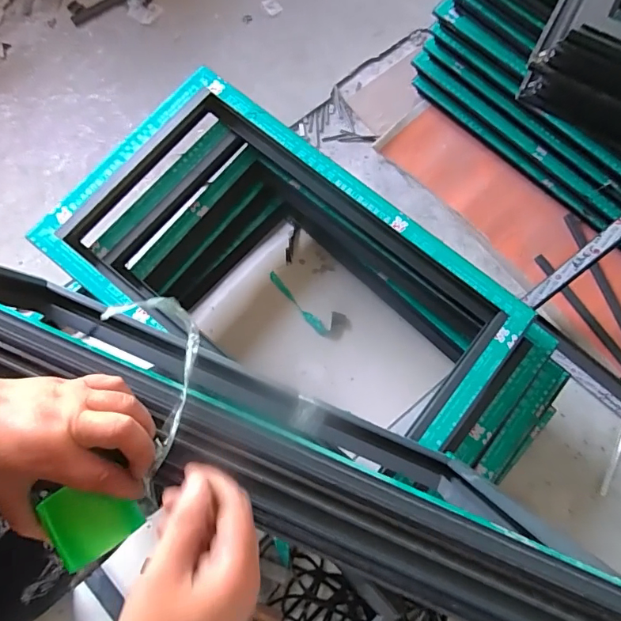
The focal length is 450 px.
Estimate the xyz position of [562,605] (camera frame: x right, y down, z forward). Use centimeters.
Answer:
(19.4, 22.7, 34.4)

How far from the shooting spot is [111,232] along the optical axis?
1073mm

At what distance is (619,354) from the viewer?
4.420ft

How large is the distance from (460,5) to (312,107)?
548 mm

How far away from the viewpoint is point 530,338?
40.68 inches

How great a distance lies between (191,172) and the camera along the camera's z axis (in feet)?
3.696

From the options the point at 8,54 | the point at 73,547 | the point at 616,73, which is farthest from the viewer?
the point at 8,54

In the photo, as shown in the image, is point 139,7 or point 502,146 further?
point 139,7

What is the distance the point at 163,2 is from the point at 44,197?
34.40 inches

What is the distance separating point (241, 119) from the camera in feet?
3.591

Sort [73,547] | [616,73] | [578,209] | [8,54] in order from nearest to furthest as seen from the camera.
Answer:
[73,547] → [616,73] → [578,209] → [8,54]

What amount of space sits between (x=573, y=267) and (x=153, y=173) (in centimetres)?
110.0

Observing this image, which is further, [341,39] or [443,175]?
[341,39]

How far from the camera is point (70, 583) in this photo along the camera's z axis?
1.735 feet

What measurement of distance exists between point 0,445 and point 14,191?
141.3 cm

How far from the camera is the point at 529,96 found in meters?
0.706

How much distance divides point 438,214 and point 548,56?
0.859m

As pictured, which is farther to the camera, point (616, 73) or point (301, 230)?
point (301, 230)

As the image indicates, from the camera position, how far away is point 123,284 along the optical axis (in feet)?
3.448

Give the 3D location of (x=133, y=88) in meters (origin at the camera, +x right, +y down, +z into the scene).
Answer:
(-0.613, -0.769, 1.554)

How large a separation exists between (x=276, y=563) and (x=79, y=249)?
966 millimetres

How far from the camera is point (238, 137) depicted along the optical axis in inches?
44.77

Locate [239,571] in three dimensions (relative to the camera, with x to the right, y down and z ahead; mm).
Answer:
(-41, 150, 257)
